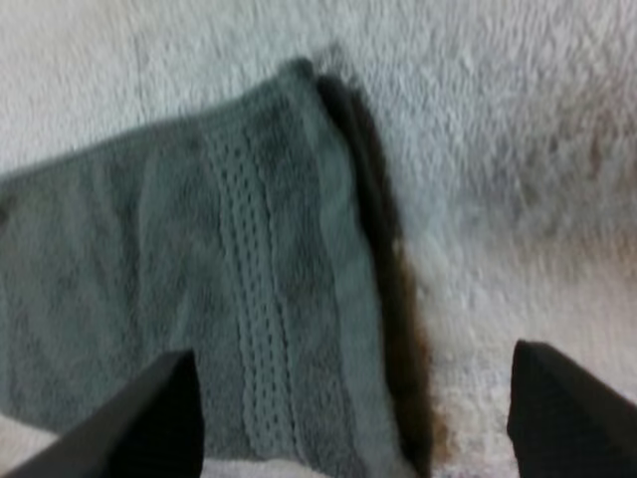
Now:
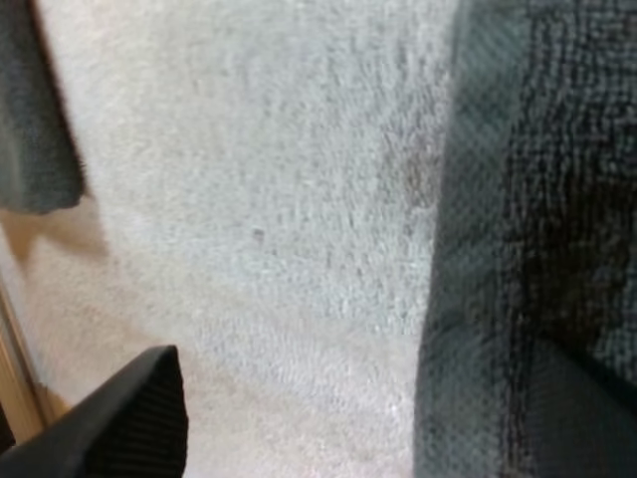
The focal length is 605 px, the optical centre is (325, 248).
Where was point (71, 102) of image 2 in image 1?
out of view
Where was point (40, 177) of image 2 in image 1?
out of view
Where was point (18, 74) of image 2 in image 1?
out of view
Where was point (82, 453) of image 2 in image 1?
on the gripper
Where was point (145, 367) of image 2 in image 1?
on the gripper
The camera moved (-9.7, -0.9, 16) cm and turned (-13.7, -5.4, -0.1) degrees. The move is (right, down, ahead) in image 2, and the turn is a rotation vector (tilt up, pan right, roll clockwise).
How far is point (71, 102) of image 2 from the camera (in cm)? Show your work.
Same point in image 1: out of view, so can't triangulate
Estimated depth ≈ 29.1 cm
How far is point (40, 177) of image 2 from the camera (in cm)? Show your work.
Same point in image 1: out of view, so can't triangulate
Estimated depth ≈ 30.2 cm
